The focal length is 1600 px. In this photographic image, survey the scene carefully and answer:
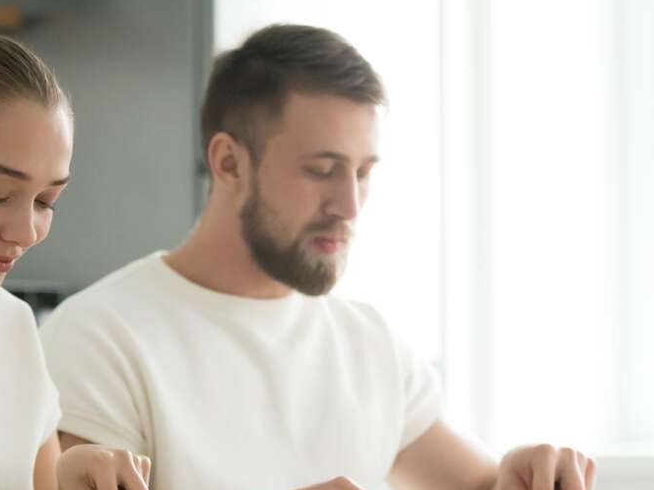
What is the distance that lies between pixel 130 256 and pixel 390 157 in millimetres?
673

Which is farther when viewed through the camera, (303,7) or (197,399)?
(303,7)

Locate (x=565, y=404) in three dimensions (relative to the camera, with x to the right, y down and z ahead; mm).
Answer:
(495, 333, 3344)

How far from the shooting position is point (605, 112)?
3380 mm

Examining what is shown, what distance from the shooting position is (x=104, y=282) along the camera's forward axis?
232cm

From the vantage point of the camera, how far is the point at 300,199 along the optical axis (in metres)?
2.38

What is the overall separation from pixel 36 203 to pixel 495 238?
1.79m

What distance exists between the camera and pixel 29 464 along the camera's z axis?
6.25 feet

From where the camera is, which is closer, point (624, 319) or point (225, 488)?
point (225, 488)

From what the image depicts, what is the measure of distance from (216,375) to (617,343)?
133 cm

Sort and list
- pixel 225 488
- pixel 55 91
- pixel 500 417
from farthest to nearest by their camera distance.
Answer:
pixel 500 417, pixel 225 488, pixel 55 91

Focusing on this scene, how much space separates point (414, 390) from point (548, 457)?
539mm

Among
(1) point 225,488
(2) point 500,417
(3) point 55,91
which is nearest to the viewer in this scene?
(3) point 55,91

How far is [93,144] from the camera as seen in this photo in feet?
12.8

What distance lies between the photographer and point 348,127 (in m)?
2.37

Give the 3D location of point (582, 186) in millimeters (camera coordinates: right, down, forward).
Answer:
(531, -121, 3363)

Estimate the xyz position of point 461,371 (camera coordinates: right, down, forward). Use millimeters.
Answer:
(286, 270, 3415)

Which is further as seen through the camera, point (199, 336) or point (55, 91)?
point (199, 336)

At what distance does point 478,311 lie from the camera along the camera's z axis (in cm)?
342

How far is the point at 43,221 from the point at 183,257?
684 mm

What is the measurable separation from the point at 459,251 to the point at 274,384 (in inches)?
46.2

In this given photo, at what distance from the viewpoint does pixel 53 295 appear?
3.98 meters

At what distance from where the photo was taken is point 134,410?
2192mm
